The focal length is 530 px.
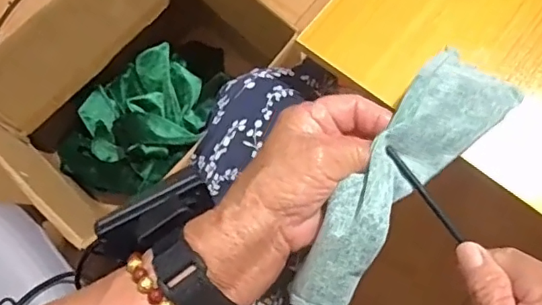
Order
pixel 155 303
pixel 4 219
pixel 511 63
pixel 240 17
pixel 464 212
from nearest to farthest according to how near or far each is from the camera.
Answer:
1. pixel 155 303
2. pixel 511 63
3. pixel 4 219
4. pixel 464 212
5. pixel 240 17

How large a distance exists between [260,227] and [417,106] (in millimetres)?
120

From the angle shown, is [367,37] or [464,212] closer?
[367,37]

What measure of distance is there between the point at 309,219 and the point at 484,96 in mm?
135

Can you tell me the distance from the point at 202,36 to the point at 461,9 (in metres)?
0.60

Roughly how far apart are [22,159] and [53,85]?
4.26 inches

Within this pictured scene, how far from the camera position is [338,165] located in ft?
1.02

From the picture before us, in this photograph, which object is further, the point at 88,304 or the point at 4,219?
the point at 4,219

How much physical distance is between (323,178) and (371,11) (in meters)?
0.15

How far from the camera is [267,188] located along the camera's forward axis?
30.5 centimetres

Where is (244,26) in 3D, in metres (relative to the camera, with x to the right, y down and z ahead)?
(-0.042, -0.199, 0.841)

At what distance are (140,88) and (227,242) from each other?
58.5cm

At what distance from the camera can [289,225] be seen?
31.3 cm

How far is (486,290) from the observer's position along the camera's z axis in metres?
0.29

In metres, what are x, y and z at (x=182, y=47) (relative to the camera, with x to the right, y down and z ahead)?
(-0.149, -0.177, 0.910)

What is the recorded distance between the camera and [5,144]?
71.8 cm

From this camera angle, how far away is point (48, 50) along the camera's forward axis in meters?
0.70

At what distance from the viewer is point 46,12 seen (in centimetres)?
67.8

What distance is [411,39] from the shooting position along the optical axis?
1.240 feet

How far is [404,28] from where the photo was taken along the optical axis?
38.1 cm

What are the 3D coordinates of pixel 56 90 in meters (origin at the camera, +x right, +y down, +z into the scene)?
(-0.289, -0.084, 0.738)

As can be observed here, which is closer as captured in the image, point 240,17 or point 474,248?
point 474,248

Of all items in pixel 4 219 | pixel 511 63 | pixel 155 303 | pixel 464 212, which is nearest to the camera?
pixel 155 303
